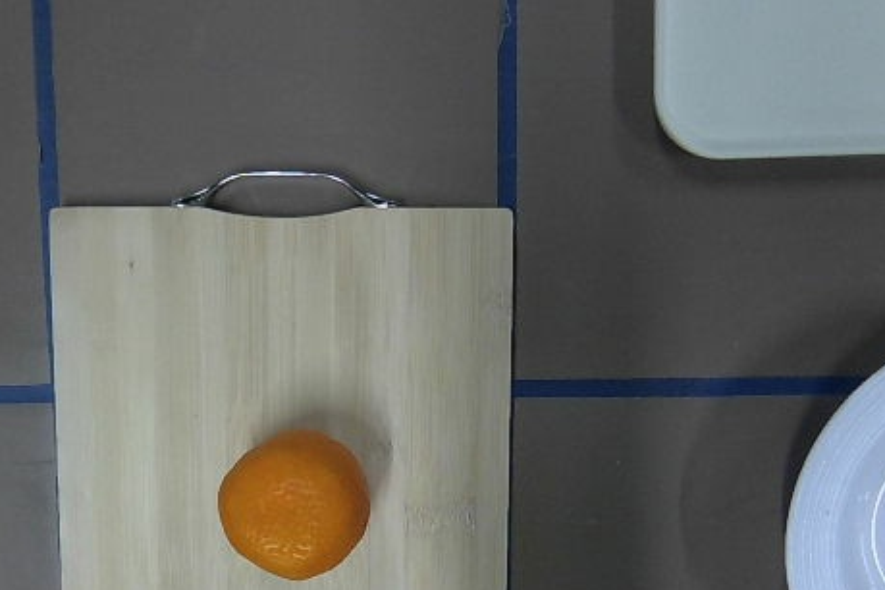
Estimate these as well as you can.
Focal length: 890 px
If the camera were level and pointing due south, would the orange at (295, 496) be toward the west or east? East
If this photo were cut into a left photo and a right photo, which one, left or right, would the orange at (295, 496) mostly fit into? Left
